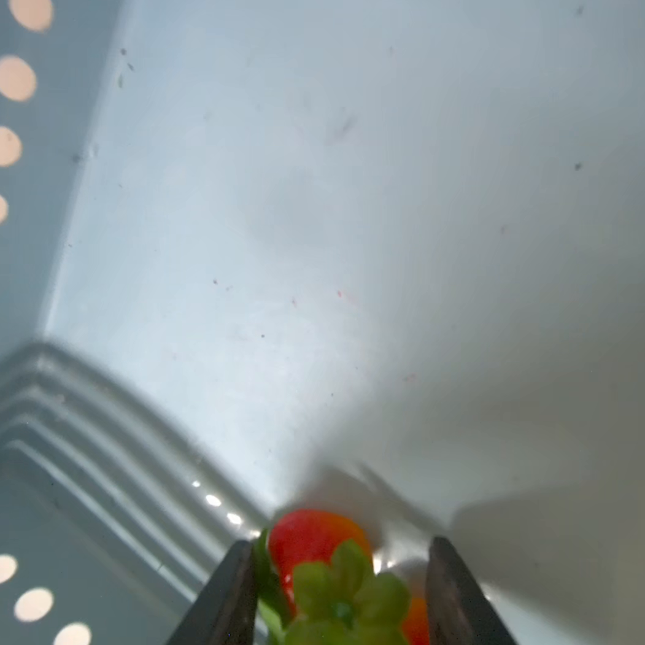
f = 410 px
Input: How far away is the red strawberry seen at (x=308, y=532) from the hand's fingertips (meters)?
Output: Roughly 0.009 m.
